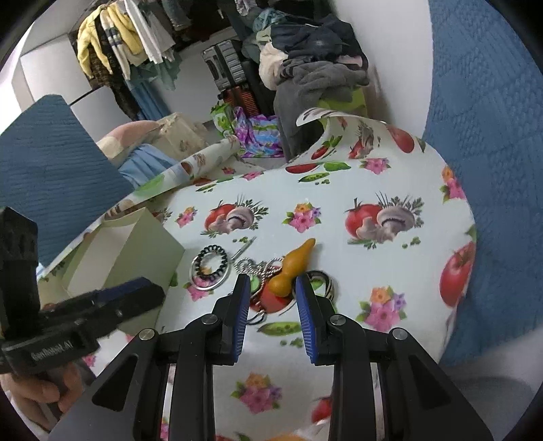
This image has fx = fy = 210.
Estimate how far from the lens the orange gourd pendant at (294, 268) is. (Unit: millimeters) 237 mm
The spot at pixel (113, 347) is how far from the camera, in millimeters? 262 mm
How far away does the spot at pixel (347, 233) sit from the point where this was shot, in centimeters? 26.8 cm
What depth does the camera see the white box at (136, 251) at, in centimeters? 24.8 cm
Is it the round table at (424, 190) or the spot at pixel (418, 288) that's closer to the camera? the spot at pixel (418, 288)
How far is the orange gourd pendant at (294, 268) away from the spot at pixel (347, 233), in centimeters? 9.0 cm
